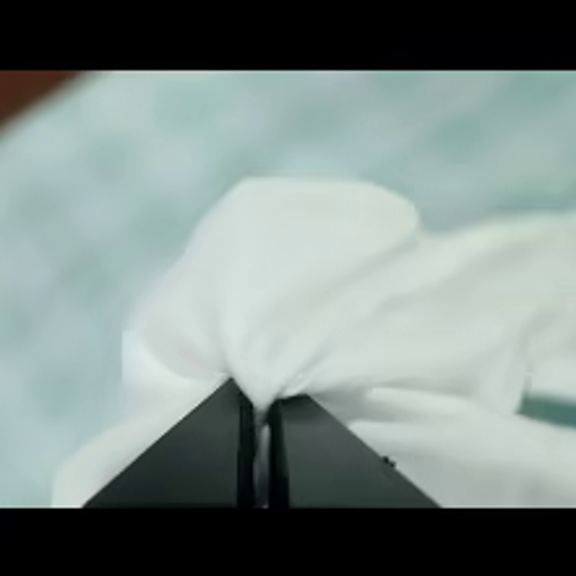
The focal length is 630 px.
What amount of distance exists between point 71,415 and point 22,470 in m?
0.059

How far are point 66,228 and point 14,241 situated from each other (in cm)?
4.7

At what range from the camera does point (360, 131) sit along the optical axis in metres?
0.507

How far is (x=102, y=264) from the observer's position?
50.3 centimetres

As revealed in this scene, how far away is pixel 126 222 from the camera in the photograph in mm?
508

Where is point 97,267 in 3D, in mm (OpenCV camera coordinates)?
(-154, -17, 503)

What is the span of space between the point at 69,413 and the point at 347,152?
0.302 metres

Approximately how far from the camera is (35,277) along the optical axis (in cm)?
50.8

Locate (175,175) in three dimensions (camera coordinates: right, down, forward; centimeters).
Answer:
(-9.2, -9.2, 51.3)

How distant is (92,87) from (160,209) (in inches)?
5.06

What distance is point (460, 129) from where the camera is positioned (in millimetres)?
500

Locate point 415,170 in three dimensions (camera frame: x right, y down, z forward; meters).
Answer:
(0.100, -0.092, 0.495)

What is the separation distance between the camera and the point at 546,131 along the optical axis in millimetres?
493

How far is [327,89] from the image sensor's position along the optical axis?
0.519 metres

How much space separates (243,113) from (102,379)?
0.244 m

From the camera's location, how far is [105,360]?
488 mm

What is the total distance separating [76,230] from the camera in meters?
0.509

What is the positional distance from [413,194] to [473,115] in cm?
8.0
